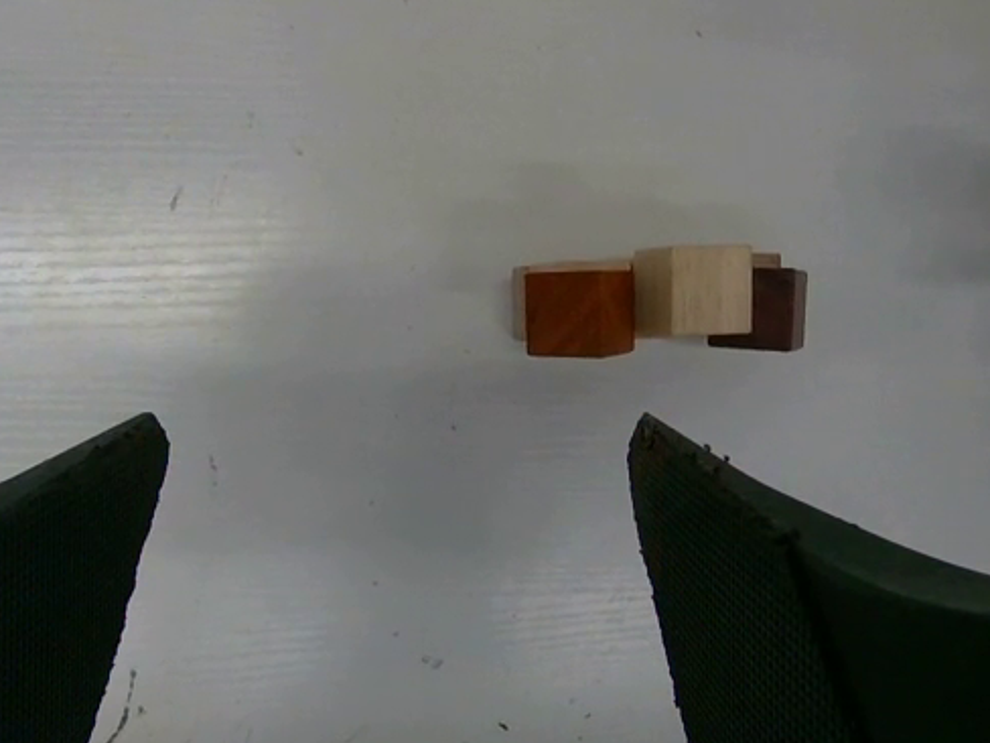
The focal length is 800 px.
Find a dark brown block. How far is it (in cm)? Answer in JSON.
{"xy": [778, 289], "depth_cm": 28.2}
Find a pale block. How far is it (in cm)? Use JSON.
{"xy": [692, 289], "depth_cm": 26.3}
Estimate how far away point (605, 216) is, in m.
0.333
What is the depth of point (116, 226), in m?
0.297
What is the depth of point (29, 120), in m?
0.289
